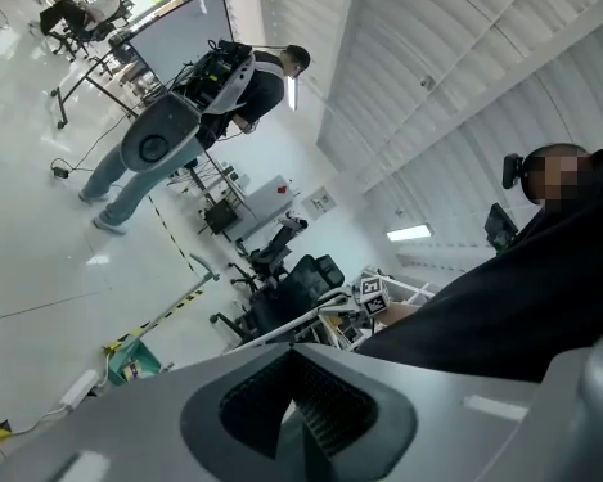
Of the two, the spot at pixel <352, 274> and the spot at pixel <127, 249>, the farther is the spot at pixel <352, 274>.
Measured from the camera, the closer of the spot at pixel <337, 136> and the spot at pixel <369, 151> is the spot at pixel <369, 151>.
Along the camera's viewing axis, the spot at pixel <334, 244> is 4.2 m out.
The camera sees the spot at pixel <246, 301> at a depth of 2.4 m.
